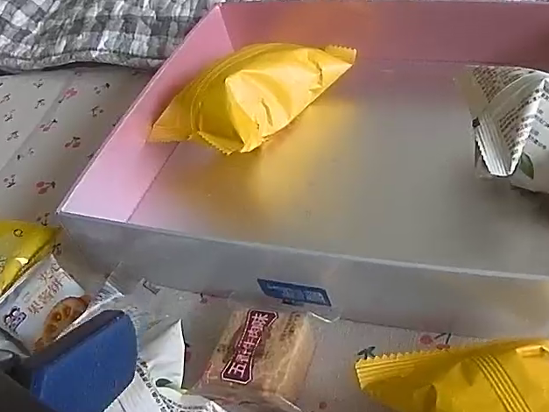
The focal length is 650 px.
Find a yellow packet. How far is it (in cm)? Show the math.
Location: (242, 99)
Endpoints: (225, 58), (278, 130)
Span in the image = √((278 − 225)² + (130 − 58)²) = 89 px
True span ≈ 5.0 cm
Distance = focal length × true span / span in the image = 650 × 5.0 / 89 = 36.5 cm
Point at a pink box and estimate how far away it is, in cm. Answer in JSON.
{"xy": [363, 209], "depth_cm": 32.8}
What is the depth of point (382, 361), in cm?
22.9
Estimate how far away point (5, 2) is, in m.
0.564
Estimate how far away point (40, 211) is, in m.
0.388
